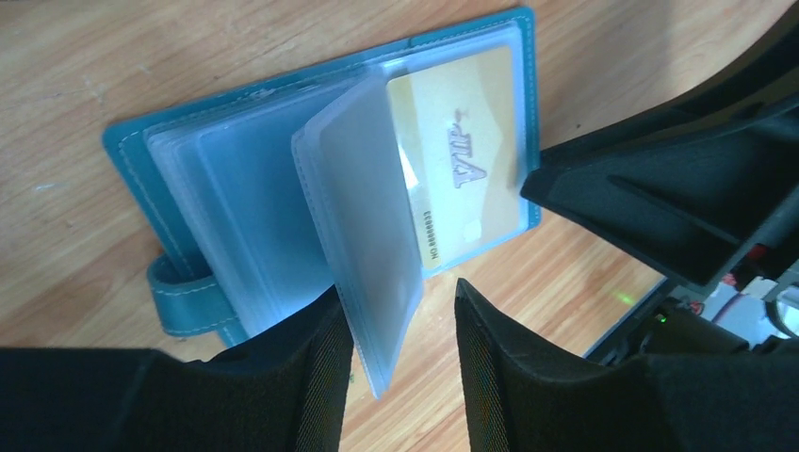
From the look of it, the yellow card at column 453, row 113 is 6.1 inches from the camera.
The lateral move that lines the hand up with the yellow card is 0.7 inches to the right.
